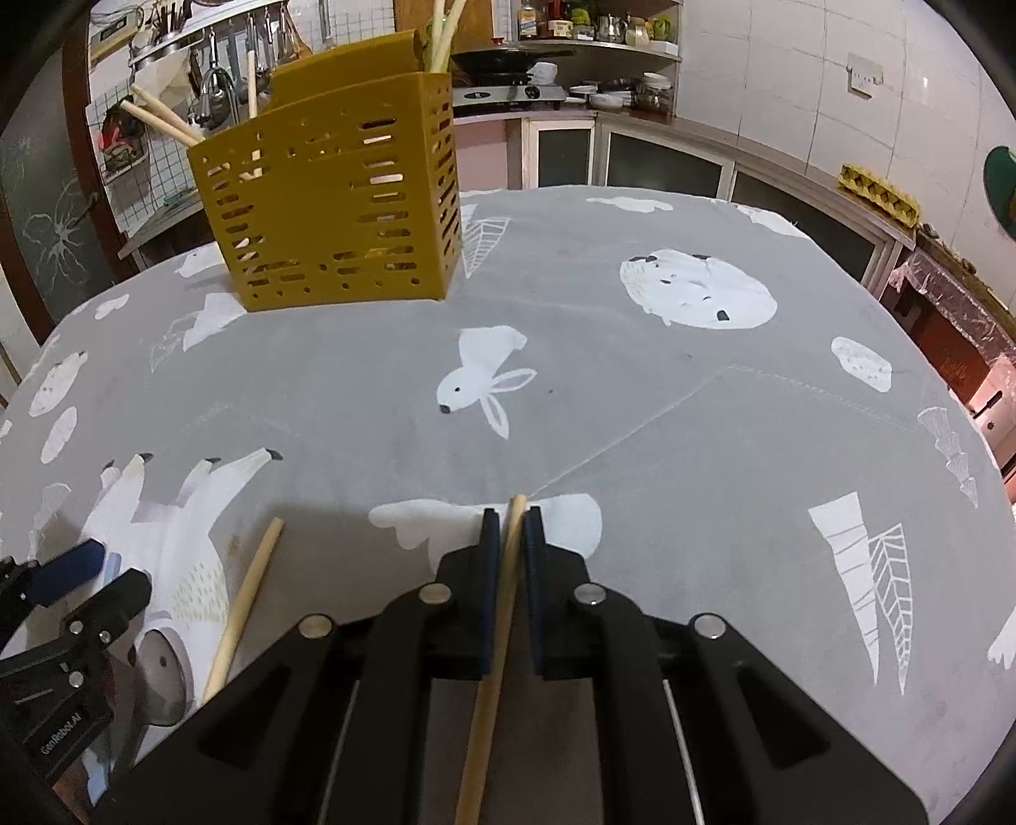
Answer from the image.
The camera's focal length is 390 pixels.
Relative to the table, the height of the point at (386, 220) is 0.05 m.
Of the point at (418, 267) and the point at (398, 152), the point at (398, 152) is higher.
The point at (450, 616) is 0.04 m above the table.
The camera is 0.12 m above the table.
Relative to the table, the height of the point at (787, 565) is 0.00 m.
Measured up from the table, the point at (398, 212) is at 0.05 m.
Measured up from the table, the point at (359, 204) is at 0.06 m.
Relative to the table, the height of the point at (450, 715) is 0.00 m.
